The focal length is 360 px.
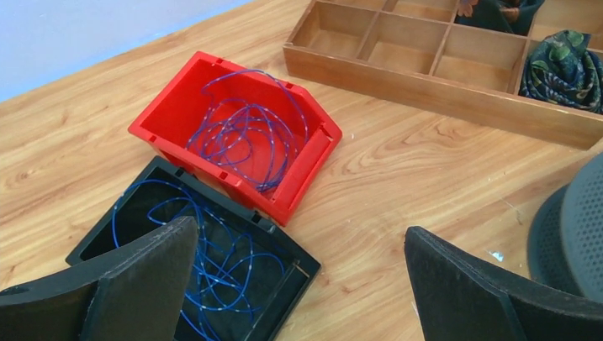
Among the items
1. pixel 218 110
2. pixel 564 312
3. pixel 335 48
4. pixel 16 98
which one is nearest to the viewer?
pixel 564 312

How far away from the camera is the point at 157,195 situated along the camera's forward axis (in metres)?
0.353

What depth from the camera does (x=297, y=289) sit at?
31.1 centimetres

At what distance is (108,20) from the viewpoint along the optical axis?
0.504 metres

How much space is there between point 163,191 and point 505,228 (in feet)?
1.098

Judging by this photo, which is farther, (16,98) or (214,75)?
(16,98)

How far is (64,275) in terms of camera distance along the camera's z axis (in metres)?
0.087

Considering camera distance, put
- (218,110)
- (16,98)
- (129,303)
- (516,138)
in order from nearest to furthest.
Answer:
(129,303), (516,138), (218,110), (16,98)

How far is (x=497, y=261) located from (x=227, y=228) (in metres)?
0.262

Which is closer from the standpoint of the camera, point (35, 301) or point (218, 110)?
point (35, 301)

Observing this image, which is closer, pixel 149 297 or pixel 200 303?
pixel 149 297

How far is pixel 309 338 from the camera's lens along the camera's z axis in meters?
0.320

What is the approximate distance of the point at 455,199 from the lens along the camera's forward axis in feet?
1.202

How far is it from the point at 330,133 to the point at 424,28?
183 millimetres

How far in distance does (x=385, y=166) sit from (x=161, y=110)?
246 millimetres

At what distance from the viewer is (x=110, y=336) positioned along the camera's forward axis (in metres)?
0.083

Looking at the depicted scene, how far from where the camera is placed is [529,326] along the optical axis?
6.7 cm

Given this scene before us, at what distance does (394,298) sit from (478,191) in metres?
0.141

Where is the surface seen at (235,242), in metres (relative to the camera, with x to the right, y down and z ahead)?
(-0.067, 0.073, 0.364)

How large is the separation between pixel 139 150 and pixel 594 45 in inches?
22.20

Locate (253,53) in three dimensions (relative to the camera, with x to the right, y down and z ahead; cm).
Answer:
(-6.6, -16.1, 50.6)

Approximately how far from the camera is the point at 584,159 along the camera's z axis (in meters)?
0.369

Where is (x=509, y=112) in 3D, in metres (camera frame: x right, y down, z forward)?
(0.214, -0.059, 0.374)
